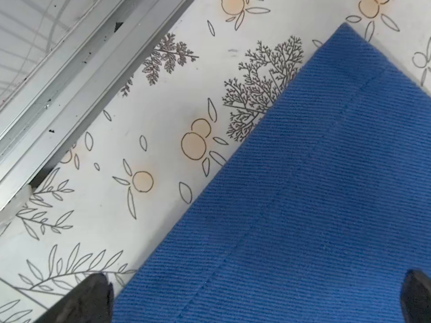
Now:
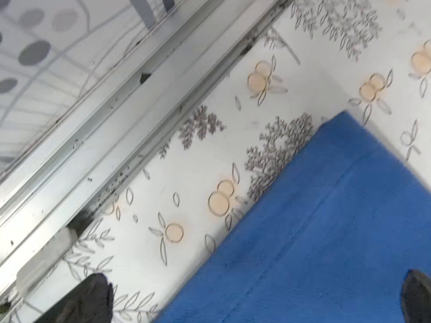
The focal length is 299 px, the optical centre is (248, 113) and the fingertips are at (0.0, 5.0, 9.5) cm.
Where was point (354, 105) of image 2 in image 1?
[353, 23]
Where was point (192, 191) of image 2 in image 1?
[161, 133]
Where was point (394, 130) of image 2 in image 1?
[404, 50]
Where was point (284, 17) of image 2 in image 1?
out of view
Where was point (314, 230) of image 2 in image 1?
[313, 172]
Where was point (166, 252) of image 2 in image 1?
[134, 203]
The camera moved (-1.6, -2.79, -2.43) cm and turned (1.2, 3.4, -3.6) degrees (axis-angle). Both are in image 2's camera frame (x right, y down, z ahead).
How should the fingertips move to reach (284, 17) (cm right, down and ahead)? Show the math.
Same point in image 1: out of view, so can't triangulate
Depth ≈ 16.3 cm
Right of the camera ≈ 1.9 cm
Down from the camera ≈ -4.9 cm
Offset = (right, down, depth) - fingertips = (1.9, -4.9, 16.3) - (0.0, 5.0, 9.5) = (1.9, -9.9, 6.8) cm
Between the fingers? no
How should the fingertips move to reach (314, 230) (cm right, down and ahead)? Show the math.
Same point in image 1: (313, 172)
Lens distortion: small, but non-square pixels can throw off triangulation
Depth ≈ 15.1 cm
Right of the camera ≈ 3.3 cm
Down from the camera ≈ 5.5 cm
Offset = (right, down, depth) - fingertips = (3.3, 5.5, 15.1) - (0.0, 5.0, 9.5) = (3.3, 0.5, 5.6) cm
Between the fingers? no
